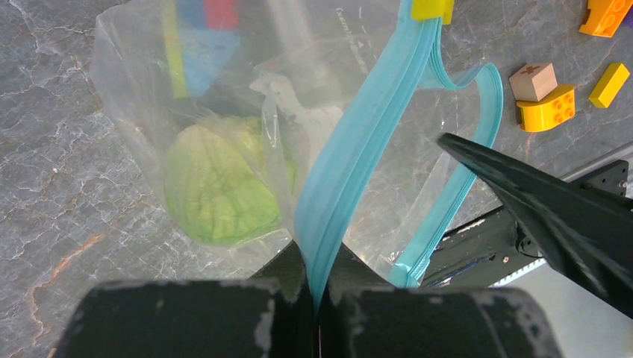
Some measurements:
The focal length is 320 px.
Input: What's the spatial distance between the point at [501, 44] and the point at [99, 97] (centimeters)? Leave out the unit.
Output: 39.1
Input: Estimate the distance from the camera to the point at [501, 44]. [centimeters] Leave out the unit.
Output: 34.9
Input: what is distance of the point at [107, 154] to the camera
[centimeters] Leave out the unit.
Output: 26.2
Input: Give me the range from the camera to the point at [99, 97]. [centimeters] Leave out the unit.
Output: 24.9
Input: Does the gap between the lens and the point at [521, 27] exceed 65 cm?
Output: nope
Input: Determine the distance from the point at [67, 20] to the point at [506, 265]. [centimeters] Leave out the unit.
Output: 55.2
